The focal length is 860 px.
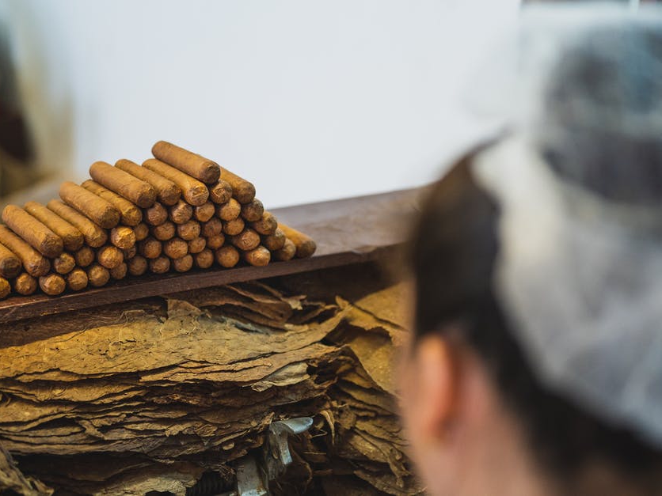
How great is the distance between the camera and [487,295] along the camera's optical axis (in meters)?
0.89

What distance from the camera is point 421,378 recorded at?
3.22 feet

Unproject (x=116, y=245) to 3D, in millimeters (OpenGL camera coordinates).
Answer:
(-504, 6, -2017)

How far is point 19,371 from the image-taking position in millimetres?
1946

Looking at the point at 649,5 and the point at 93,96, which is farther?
the point at 93,96

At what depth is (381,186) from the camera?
155 inches

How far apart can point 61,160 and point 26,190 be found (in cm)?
47

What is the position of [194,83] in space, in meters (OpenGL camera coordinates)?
(-0.69, 0.84, -4.37)

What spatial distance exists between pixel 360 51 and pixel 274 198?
828 millimetres

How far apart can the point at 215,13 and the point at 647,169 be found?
357 cm

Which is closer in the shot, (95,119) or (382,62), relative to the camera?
(382,62)

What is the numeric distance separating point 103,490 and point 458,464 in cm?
128

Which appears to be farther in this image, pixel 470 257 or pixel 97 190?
pixel 97 190

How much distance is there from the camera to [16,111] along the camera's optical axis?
6.45 metres

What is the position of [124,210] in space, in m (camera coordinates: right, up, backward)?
(-0.48, 0.09, -2.00)

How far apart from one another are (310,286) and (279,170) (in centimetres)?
170

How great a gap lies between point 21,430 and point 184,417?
37 cm

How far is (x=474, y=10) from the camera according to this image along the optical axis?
10.8 ft

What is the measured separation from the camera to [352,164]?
391 centimetres

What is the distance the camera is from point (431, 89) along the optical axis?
361 centimetres

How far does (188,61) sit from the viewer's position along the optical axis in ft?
14.4

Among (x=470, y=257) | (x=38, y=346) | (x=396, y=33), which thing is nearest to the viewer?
(x=470, y=257)

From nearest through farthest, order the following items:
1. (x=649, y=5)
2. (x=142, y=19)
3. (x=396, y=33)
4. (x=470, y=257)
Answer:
(x=470, y=257), (x=649, y=5), (x=396, y=33), (x=142, y=19)
